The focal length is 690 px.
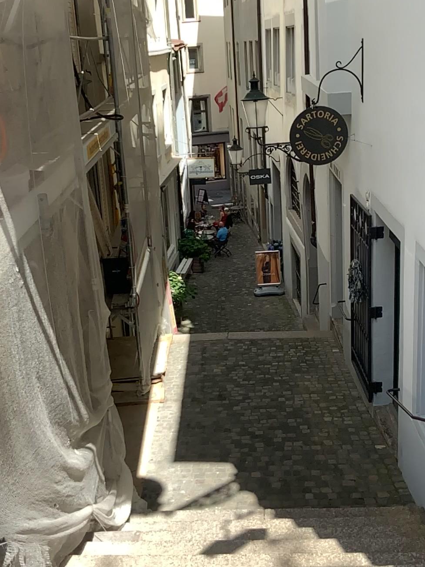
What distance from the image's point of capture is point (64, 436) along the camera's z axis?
3.88 m

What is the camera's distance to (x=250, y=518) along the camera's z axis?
485 centimetres

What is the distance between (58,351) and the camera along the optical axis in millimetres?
3827

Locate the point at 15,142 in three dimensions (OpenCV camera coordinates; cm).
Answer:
(-89, -64, 318)

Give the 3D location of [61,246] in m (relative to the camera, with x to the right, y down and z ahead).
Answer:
(-0.88, -0.22, 4.13)

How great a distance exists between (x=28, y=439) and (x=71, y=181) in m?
1.88

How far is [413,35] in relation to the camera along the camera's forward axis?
4.55 m

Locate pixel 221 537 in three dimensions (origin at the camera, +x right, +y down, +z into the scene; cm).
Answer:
(6, 156, 437)

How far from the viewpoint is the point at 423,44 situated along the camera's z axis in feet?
14.3

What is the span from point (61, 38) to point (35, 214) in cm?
141

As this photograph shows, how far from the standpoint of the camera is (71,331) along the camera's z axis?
4229mm

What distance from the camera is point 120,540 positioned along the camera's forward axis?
4395 mm

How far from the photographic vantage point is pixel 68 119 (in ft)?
14.7

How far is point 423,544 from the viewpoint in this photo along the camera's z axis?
414cm
